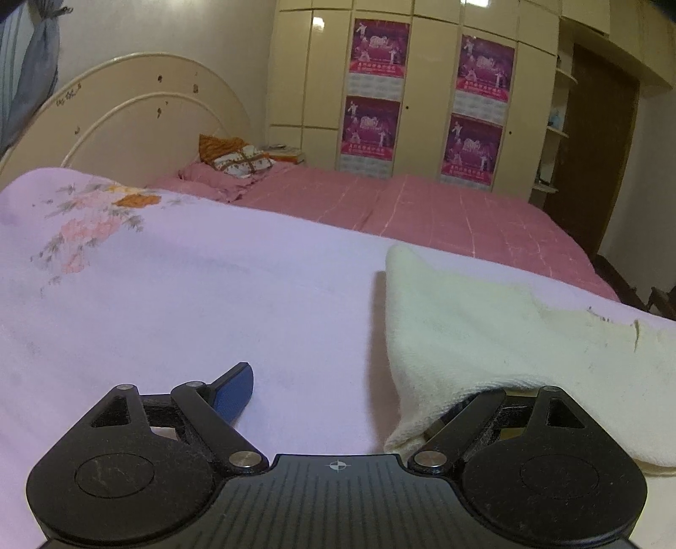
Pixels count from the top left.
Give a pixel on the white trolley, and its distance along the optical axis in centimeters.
This photo doesn't show any white trolley.
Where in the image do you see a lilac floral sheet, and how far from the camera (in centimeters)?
x=190, y=287, 19.9 centimetres
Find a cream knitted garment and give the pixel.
x=507, y=330
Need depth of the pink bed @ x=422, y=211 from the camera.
Close to 115.0 centimetres.
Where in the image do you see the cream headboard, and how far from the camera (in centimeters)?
x=126, y=122, 86.4 centimetres
